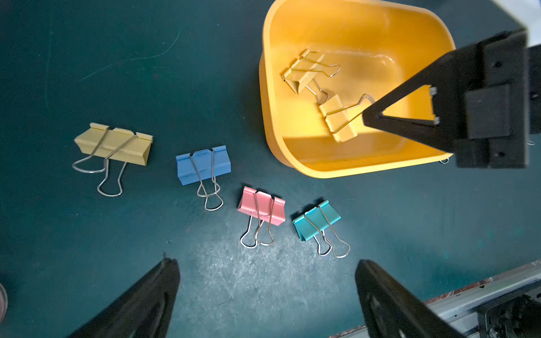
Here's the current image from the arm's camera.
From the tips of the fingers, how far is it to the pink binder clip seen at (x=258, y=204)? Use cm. 11.1 centimeters
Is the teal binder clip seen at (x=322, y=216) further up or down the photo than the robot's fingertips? up
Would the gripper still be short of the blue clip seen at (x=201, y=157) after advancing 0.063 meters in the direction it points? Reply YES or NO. YES
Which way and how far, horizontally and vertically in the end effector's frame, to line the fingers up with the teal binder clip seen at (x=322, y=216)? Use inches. right 2.6 inches, down 2.8 inches
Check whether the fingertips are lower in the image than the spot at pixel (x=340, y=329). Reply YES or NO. NO
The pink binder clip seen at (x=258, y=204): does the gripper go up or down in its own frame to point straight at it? down
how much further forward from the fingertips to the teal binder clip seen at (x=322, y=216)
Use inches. 4.6 inches
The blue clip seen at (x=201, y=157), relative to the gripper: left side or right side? left
